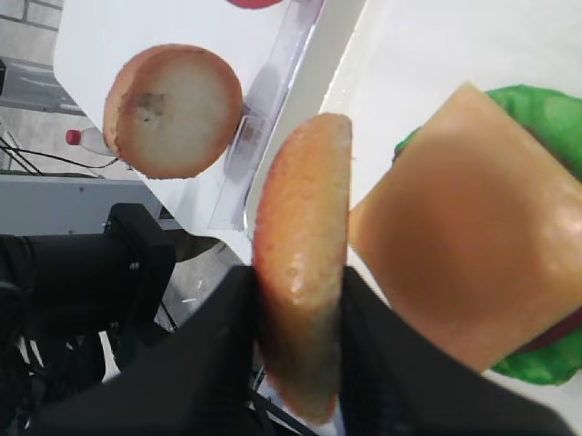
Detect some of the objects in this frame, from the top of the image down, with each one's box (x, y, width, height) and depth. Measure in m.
clear plastic container: [209, 0, 116, 232], 0.320 m
white tray: [54, 0, 270, 262], 0.330 m
orange cheese slice: [349, 84, 233, 288], 0.161 m
plastic bottle: [65, 127, 50, 29], 1.027 m
red tomato slice: [516, 309, 66, 43], 0.168 m

